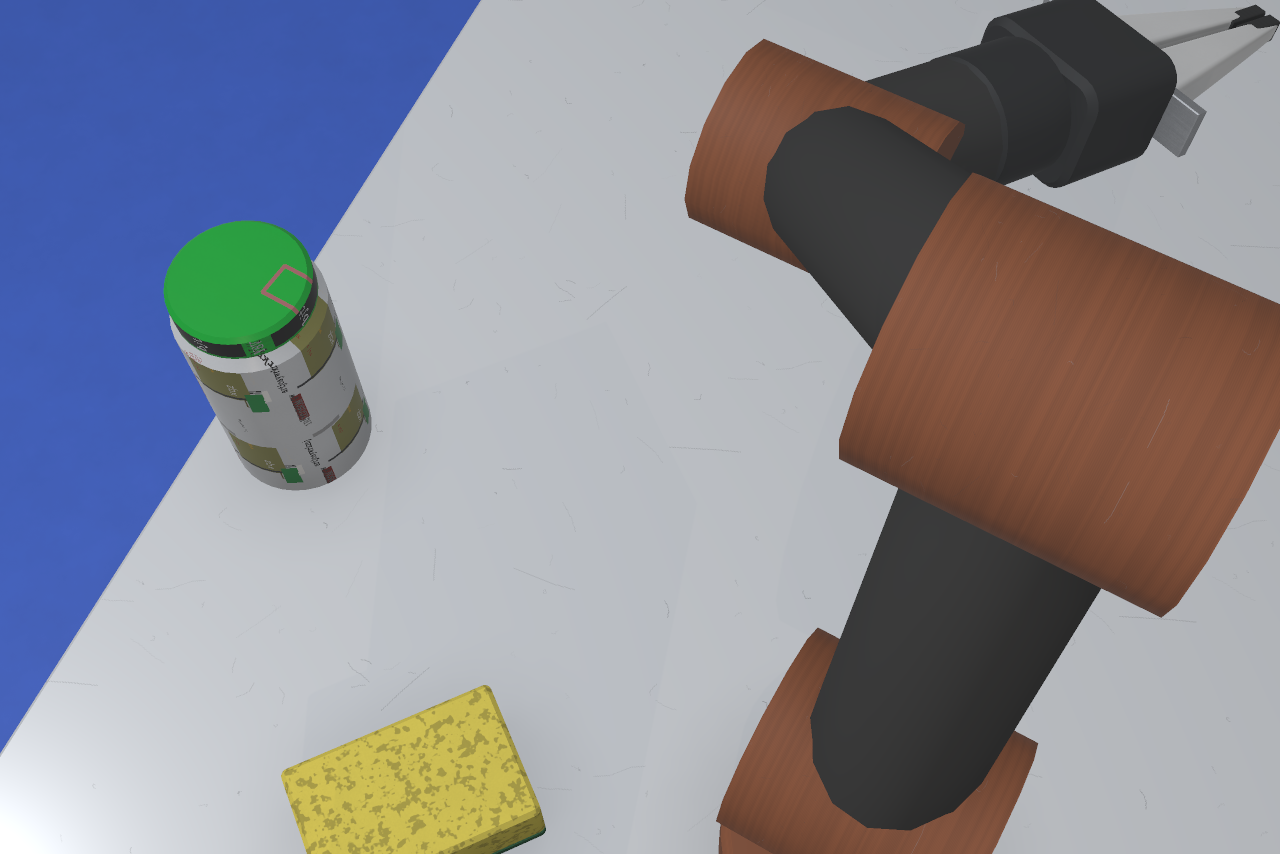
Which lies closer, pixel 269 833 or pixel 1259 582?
pixel 269 833

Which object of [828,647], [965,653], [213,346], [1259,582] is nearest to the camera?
[965,653]

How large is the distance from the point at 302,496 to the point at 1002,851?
35.3 centimetres

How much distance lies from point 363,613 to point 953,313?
41.5cm

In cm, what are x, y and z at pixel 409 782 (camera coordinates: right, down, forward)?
(-9.3, 14.4, 61.5)

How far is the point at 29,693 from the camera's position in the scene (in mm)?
1633

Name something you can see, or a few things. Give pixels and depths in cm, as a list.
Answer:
- jar [269,353]: 61.5 cm

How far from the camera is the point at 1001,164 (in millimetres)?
632

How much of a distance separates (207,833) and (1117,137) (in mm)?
493

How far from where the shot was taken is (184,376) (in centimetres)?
181.8

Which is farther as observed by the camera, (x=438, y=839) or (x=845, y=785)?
(x=438, y=839)

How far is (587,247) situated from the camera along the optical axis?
78.3 cm

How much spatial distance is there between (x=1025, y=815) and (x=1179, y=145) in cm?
30.1

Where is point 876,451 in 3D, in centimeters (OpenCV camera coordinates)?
(5.6, 0.6, 36.1)

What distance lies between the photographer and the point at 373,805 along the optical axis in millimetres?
610

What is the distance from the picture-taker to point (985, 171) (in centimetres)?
62.7

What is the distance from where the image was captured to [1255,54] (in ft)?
2.75

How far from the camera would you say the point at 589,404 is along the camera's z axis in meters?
0.74
